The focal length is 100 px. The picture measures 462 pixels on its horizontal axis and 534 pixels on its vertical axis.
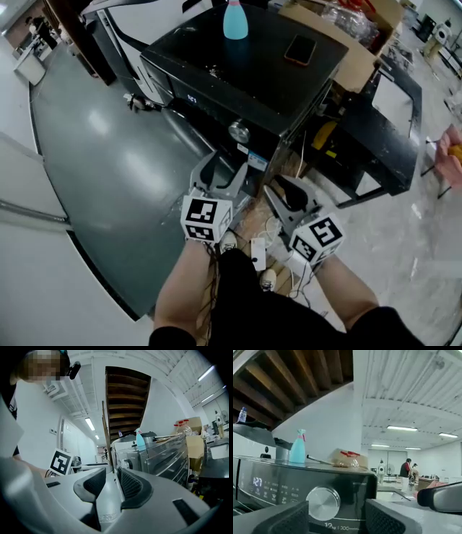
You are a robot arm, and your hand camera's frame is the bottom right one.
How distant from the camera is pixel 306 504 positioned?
78 millimetres

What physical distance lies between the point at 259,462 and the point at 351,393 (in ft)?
6.76

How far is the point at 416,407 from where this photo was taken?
2527 millimetres

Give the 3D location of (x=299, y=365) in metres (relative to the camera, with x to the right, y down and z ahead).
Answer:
(-0.635, -1.070, 1.084)

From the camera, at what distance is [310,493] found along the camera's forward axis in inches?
6.26

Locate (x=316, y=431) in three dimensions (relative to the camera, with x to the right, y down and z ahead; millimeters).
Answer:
(-557, -188, 1727)

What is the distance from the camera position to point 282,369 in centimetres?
99.0

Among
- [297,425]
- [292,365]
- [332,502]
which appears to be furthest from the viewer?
[297,425]

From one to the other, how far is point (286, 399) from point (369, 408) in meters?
2.32

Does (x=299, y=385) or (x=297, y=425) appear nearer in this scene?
(x=299, y=385)

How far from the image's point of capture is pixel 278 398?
1295 millimetres

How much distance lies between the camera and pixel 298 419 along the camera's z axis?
5.767 feet

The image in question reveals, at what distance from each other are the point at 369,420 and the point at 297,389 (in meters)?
2.90

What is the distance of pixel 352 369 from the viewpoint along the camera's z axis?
1.66 meters

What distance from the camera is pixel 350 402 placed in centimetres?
189.4

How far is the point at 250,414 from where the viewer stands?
1.16 metres

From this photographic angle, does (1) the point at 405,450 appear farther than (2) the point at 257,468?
Yes

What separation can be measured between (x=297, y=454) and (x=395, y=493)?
4.091ft

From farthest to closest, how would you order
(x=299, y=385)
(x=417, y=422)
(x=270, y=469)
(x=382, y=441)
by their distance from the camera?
(x=382, y=441), (x=417, y=422), (x=299, y=385), (x=270, y=469)

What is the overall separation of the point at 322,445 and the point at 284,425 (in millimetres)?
903

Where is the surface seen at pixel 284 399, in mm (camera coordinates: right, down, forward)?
(-1050, -752, 1431)

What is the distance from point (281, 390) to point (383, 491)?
2.16 meters

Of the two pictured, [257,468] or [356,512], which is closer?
[356,512]
